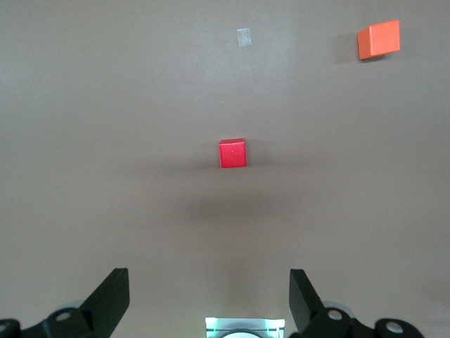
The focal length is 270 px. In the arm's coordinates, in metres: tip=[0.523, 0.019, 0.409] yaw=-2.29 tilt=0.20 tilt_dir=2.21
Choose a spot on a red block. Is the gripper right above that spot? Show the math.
Red block: pixel (233, 156)
Going straight down, the gripper lands at: (229, 151)
Error right in the picture ≈ 0.009 m
Error up in the picture ≈ -0.011 m
Picture right, in the arm's axes = (cos(yaw), sin(yaw)) = (cos(-2.29), sin(-2.29)) = (-0.659, -0.752)
Picture up, in the arm's axes = (-sin(yaw), cos(yaw)) = (0.752, -0.659)
Move = error right · picture right + error up · picture up = 0.009 · (-0.659, -0.752) + (-0.011) · (0.752, -0.659) = (-0.014, 0.000) m
New position = tip + move = (0.523, 0.019) + (-0.014, 0.000) = (0.509, 0.019) m
Length of the move = √((-0.014)² + 0.000²) = 0.014 m
Lined up (within 0.02 m)? 0.014 < 0.02, so yes
